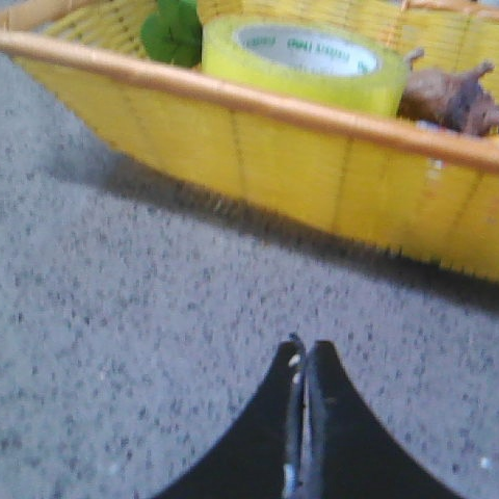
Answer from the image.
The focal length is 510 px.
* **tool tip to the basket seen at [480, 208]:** 0.097 m
